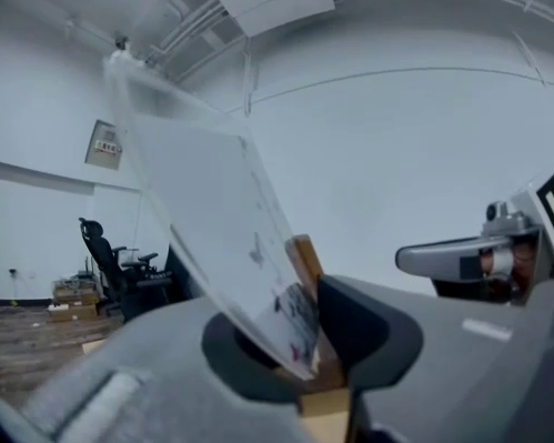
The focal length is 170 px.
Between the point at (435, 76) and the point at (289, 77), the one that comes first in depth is the point at (435, 76).
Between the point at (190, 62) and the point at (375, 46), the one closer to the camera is the point at (375, 46).
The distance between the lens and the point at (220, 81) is 1.397 meters.
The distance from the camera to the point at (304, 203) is 0.984 meters.
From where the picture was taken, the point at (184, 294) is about 1.234 meters away.
